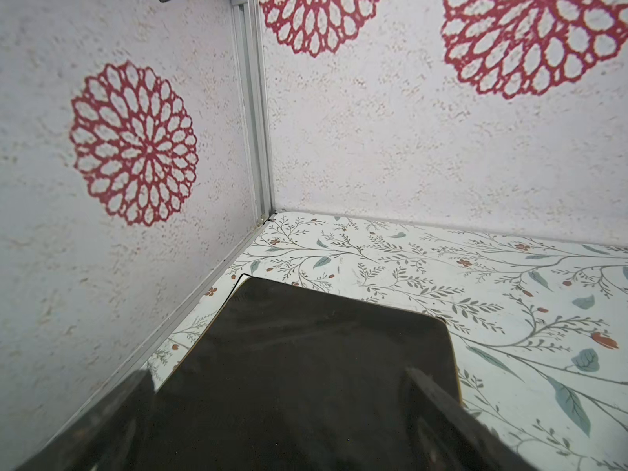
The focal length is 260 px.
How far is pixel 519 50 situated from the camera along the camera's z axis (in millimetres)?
372

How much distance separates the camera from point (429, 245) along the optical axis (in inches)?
15.95

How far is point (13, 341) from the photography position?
0.603ft

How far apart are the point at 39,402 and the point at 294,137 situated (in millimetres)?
476

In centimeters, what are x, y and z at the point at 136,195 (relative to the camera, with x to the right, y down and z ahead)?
(-20.6, -4.4, 27.9)

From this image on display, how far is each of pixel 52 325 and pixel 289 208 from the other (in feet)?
1.379

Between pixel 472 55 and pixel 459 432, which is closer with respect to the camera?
pixel 459 432

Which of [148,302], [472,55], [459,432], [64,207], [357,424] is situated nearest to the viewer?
[459,432]

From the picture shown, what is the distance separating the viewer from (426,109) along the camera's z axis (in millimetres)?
424

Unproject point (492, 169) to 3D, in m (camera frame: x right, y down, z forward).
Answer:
(0.263, -0.094, 0.439)

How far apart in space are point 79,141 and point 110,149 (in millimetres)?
30

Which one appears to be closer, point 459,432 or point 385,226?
point 459,432

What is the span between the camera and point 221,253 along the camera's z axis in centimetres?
45.5

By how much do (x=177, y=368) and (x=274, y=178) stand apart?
1.317 ft

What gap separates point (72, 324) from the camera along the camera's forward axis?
8.94 inches

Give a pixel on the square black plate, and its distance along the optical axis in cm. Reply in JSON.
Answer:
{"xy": [309, 334], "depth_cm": 23.8}

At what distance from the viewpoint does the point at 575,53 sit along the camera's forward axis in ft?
1.193

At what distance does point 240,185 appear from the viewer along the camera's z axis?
0.493 m
